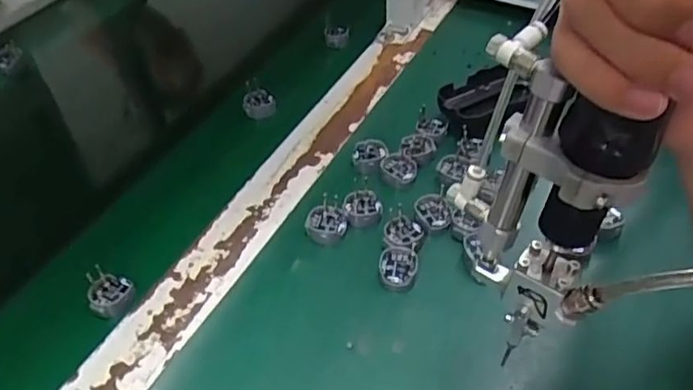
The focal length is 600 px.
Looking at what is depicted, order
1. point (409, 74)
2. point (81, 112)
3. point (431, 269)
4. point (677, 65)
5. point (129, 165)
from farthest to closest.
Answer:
point (129, 165)
point (81, 112)
point (409, 74)
point (431, 269)
point (677, 65)

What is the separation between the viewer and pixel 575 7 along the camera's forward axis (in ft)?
0.596

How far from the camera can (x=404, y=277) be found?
1.275 ft

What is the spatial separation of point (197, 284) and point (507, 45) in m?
0.267

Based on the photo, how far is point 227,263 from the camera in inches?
16.35

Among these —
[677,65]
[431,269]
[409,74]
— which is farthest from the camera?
[409,74]

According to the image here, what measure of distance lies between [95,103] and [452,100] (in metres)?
0.606

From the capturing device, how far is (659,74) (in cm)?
17.0

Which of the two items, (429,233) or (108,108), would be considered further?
(108,108)

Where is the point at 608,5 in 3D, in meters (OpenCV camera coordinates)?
(0.075, -0.054, 0.169)

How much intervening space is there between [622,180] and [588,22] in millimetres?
61

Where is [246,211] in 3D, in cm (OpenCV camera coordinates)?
(-7.5, 1.3, 45.2)

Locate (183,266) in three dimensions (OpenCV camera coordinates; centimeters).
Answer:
(-11.3, 5.0, 41.6)

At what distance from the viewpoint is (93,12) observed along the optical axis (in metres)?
0.939

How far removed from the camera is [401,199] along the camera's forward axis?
46.6 cm

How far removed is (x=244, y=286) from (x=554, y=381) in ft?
0.662

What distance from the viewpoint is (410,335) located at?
0.366 metres

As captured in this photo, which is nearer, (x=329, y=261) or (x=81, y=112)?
(x=329, y=261)

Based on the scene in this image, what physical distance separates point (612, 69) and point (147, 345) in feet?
1.012

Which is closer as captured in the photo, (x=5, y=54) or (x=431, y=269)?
(x=431, y=269)

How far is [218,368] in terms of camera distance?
0.350 m

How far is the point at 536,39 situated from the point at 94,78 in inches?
32.25

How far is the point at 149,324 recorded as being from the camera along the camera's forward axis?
381 millimetres
